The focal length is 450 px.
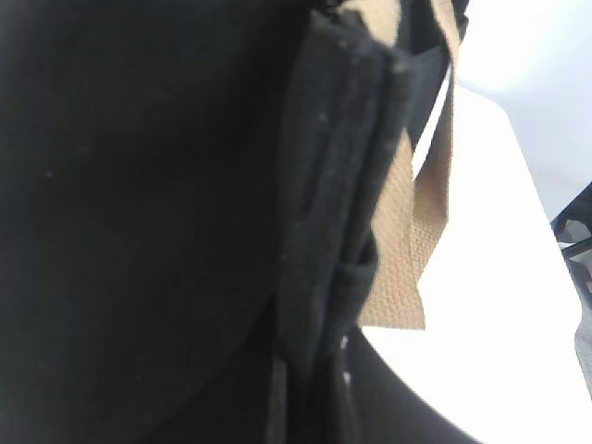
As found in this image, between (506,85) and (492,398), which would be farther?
(506,85)

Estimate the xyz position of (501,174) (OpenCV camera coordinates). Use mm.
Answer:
(147, -25, 331)

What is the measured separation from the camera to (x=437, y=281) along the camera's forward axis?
9.02 inches

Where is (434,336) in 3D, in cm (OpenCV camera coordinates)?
(6.1, 5.7, 20.4)

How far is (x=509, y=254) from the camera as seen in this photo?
27.0 cm

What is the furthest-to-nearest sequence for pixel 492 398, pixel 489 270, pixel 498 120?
pixel 498 120 → pixel 489 270 → pixel 492 398

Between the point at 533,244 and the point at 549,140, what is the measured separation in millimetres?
230

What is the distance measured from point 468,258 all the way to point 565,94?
0.28 m

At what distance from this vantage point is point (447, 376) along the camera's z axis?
19.2 centimetres

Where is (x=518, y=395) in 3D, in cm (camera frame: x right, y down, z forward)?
(9.7, 8.2, 20.3)

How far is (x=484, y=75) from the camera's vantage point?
1.440 feet

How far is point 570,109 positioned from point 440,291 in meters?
0.33

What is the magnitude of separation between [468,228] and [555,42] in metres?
0.24

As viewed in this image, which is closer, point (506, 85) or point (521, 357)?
point (521, 357)

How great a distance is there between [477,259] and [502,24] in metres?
0.26

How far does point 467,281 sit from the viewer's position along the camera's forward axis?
239mm

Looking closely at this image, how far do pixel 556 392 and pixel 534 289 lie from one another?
0.06 meters

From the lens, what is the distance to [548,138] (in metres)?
0.47

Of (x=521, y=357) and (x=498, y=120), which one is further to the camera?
(x=498, y=120)

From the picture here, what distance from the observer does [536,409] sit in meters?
0.20

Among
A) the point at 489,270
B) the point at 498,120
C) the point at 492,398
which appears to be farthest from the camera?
the point at 498,120

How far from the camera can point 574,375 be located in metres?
0.23

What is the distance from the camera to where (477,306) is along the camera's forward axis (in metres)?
0.23
